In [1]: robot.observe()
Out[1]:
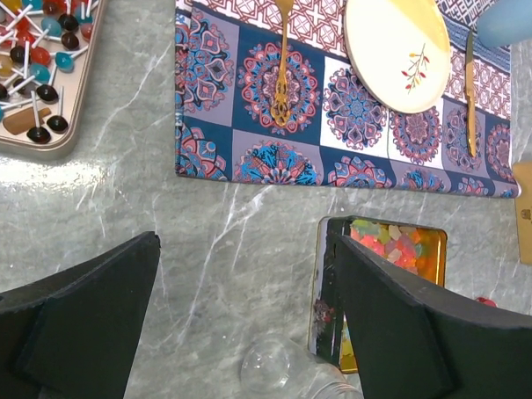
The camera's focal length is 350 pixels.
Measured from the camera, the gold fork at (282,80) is 39.9 centimeters away.
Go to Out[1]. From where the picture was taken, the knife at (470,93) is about 57.1 centimeters away.
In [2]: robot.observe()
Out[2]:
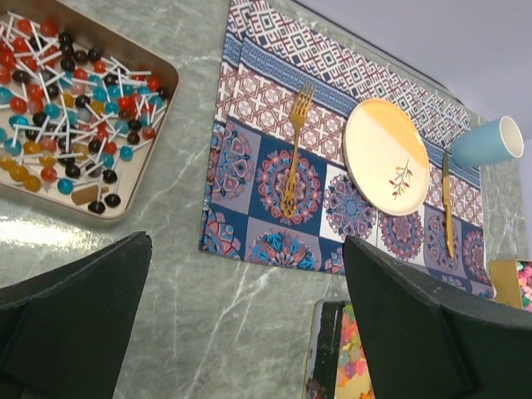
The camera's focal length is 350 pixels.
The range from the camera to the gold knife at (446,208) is 66.5 centimeters.
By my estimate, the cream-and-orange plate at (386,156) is 59.5 centimeters from the camera.
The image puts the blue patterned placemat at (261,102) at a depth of 48.7 centimeters.
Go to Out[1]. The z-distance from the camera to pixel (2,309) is 6.7 centimeters.
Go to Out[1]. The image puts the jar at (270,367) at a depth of 38.5 centimeters.
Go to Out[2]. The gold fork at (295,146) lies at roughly 49.9 centimeters from the camera.
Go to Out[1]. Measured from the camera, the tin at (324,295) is 39.5 centimeters away.
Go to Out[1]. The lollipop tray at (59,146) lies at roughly 25.0 centimeters from the camera.
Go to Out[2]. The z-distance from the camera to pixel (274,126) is 49.1 centimeters.
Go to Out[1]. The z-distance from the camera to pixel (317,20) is 42.9 centimeters.
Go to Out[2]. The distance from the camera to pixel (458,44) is 64.1 centimeters.
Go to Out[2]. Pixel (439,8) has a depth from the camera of 56.7 centimeters.
